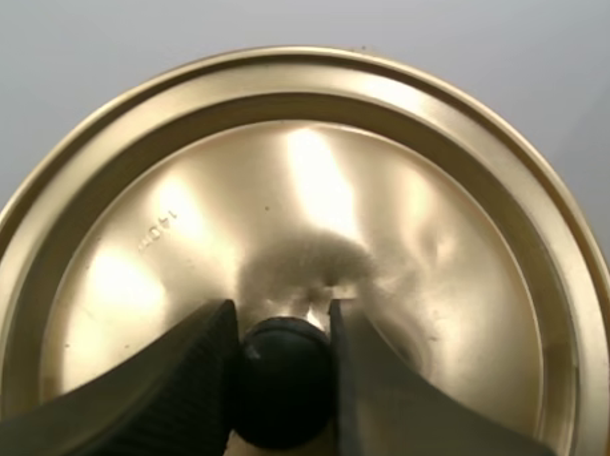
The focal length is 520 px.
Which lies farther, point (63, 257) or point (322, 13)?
point (322, 13)

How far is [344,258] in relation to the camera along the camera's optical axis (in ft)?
0.468

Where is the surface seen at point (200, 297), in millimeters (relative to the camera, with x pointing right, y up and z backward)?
(-28, -19, -144)

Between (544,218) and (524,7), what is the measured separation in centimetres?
44.6

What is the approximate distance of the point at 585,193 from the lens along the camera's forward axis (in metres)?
0.555

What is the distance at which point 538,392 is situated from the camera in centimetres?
13.9

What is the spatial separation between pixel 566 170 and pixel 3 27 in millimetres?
540

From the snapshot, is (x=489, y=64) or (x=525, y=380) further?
(x=489, y=64)

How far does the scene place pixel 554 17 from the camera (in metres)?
0.501

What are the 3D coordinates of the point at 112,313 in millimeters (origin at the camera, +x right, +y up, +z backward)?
(-52, -23, -147)

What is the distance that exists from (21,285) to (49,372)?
2.6cm

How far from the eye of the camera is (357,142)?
0.484 ft

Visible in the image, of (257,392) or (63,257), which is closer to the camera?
(257,392)

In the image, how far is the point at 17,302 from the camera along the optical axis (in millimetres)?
144

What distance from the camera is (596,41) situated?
51.9 cm

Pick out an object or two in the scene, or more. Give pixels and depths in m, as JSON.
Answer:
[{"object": "lid", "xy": [304, 181], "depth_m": 0.146}]

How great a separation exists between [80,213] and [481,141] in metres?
0.113

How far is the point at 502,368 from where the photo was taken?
140 mm
